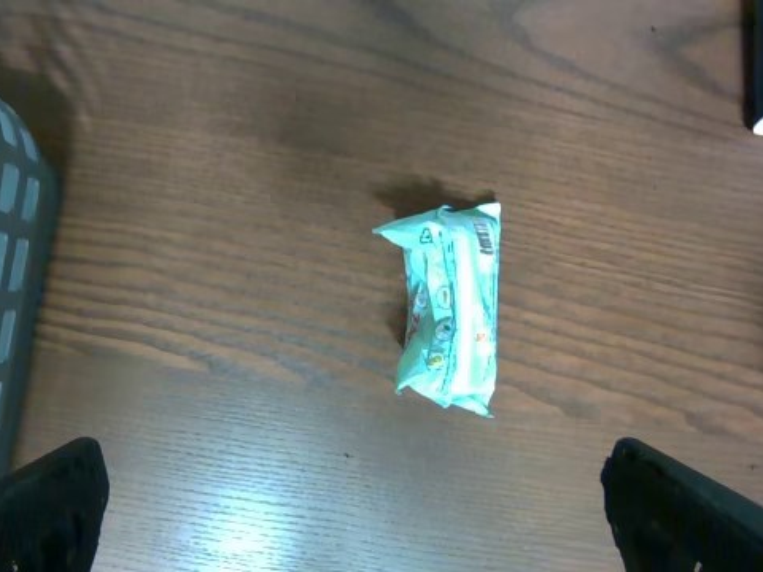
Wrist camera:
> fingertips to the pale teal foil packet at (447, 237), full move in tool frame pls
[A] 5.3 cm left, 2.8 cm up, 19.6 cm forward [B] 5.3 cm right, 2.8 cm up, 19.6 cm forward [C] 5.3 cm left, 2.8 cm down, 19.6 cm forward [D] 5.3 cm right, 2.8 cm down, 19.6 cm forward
D
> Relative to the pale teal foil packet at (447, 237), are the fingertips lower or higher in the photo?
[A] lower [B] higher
A
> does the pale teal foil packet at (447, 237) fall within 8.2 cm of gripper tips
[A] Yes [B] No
B
